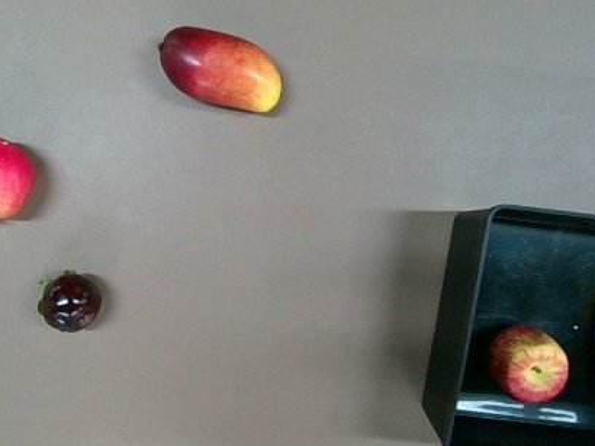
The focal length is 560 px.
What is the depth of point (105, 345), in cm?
61.9
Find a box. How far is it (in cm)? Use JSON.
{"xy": [452, 346], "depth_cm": 54.2}
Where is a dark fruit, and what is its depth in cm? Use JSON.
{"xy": [70, 301], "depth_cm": 56.2}
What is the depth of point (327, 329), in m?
0.610
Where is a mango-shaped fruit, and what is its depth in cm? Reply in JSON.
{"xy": [219, 69], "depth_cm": 51.4}
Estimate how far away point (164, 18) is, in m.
0.562
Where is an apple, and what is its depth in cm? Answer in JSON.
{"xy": [527, 365], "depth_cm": 54.2}
